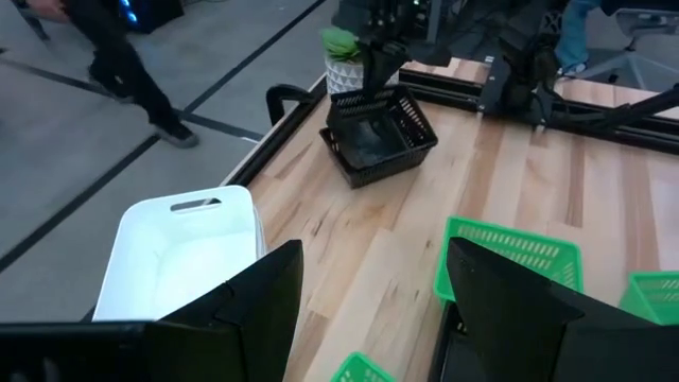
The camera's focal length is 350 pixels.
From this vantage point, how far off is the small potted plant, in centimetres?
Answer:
56.5 centimeters or so.
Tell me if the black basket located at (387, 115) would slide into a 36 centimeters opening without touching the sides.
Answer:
yes
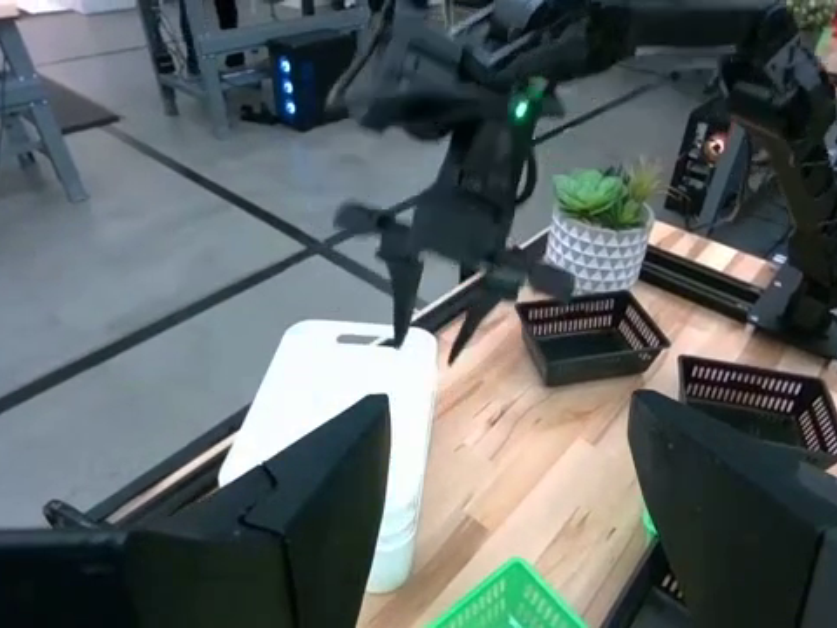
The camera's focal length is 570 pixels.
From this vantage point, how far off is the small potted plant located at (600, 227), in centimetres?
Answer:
70.5 centimeters or so.
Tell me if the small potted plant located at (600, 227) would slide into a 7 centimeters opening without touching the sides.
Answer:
no
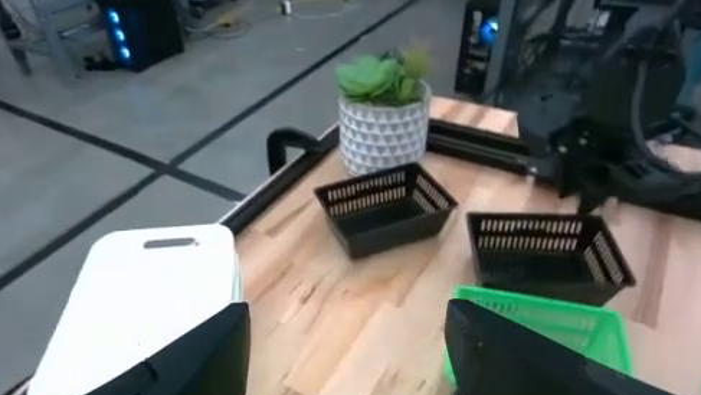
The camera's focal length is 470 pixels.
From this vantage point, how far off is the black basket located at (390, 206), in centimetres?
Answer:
66.4 centimeters or so.
